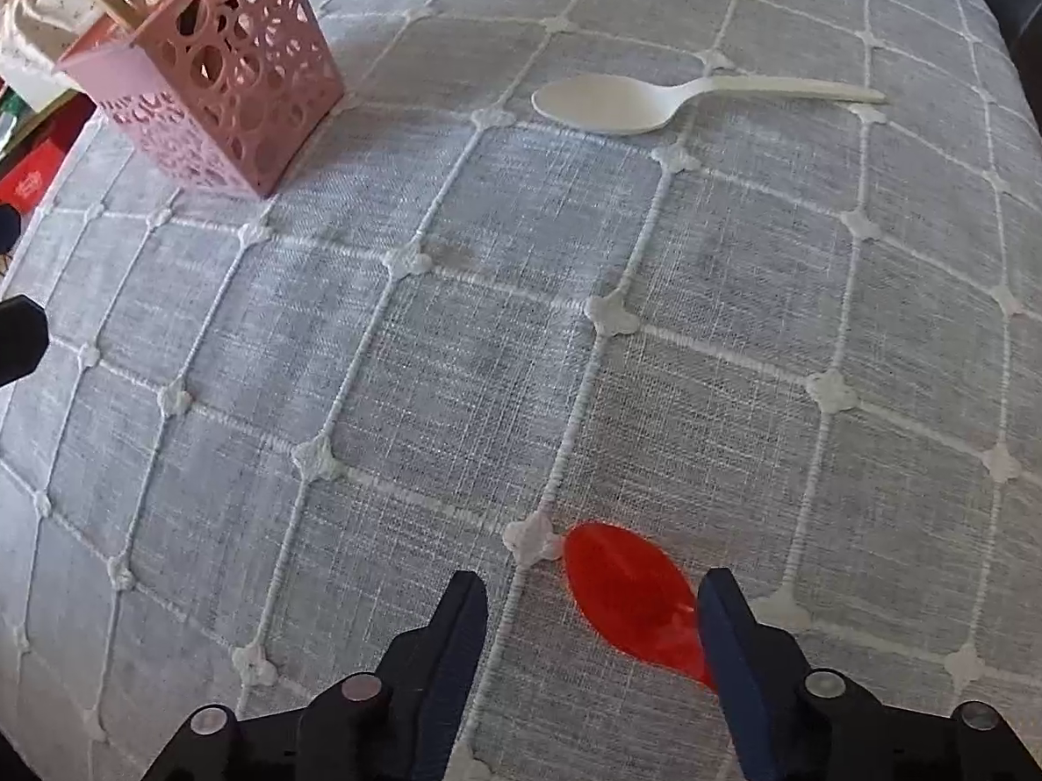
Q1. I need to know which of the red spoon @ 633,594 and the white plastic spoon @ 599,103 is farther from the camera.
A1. the white plastic spoon

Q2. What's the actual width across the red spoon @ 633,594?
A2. 27 millimetres

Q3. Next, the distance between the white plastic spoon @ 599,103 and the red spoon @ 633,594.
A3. 165 millimetres

